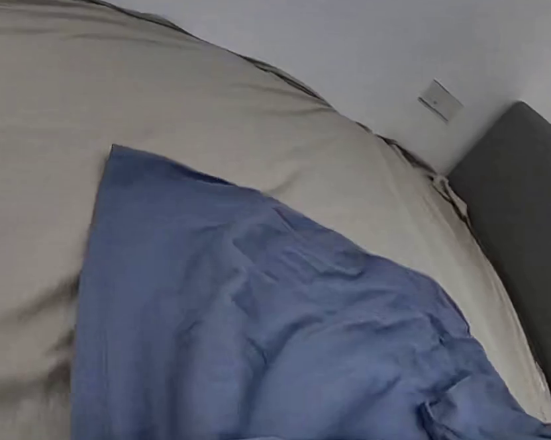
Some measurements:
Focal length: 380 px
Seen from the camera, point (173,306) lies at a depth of 25.9 cm.
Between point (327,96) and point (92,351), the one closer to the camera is point (92,351).
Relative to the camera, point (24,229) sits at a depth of 29.4 cm.
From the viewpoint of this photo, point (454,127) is 141.2 cm away.
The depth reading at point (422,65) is 124.1 cm.
